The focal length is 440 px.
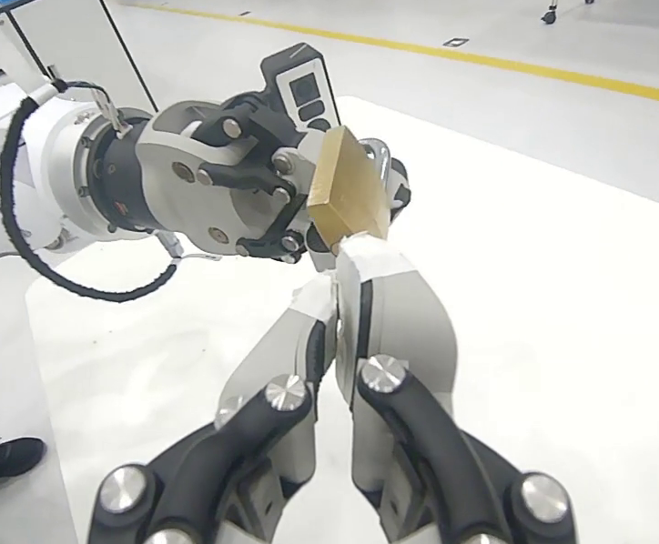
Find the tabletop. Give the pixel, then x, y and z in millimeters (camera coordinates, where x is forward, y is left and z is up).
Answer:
(635, 401), at (310, -218, -92)

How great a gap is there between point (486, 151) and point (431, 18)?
304.3cm

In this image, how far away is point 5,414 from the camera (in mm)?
1453

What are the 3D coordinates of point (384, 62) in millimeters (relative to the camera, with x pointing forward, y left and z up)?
(2653, -346, 1295)

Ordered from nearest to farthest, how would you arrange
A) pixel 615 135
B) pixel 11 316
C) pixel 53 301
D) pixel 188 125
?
1. pixel 188 125
2. pixel 53 301
3. pixel 615 135
4. pixel 11 316

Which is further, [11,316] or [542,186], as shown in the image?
[11,316]

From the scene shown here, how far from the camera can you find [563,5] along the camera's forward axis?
8.755ft

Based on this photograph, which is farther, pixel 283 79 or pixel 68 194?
pixel 283 79

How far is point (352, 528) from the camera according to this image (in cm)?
29.8

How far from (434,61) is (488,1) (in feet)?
3.505

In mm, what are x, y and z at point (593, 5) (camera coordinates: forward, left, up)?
(2563, -1595, 1607)

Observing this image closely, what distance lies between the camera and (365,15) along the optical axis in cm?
343.8

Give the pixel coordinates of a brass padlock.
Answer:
(348, 194)

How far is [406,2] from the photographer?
3.497 metres

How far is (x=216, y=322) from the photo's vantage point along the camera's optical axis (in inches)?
18.34

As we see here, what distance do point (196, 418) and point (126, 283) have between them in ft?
0.795

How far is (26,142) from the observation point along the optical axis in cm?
22.9

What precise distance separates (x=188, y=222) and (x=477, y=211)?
36.2 cm

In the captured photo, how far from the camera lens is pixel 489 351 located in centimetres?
36.6
